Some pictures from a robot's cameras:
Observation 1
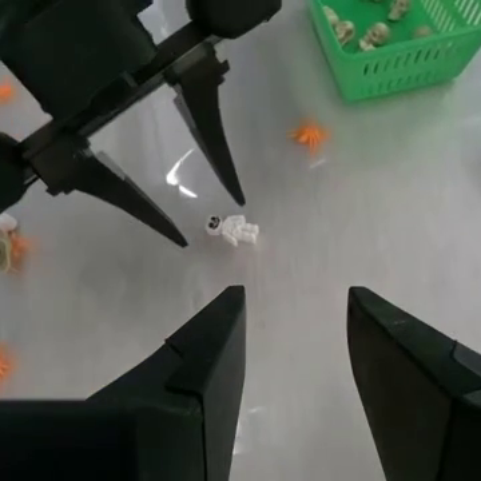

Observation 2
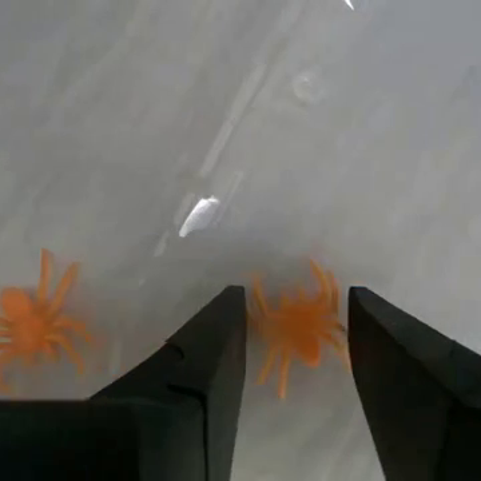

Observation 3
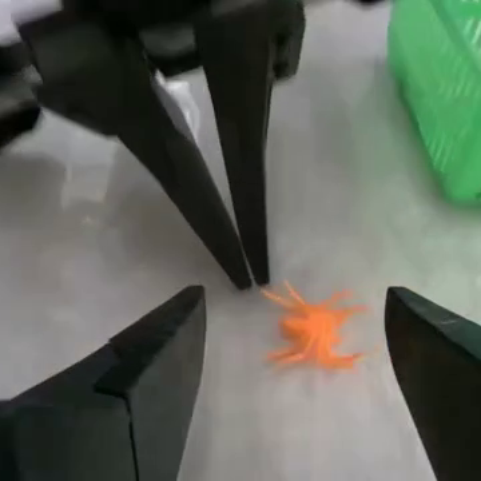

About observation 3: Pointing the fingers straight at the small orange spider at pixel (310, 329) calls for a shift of 4 mm right and 18 mm down.
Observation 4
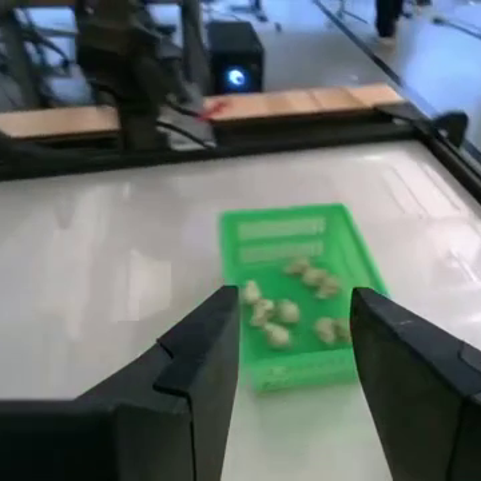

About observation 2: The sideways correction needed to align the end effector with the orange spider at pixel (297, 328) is 2 mm left.
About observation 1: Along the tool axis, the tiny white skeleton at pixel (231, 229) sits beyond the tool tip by 165 mm.
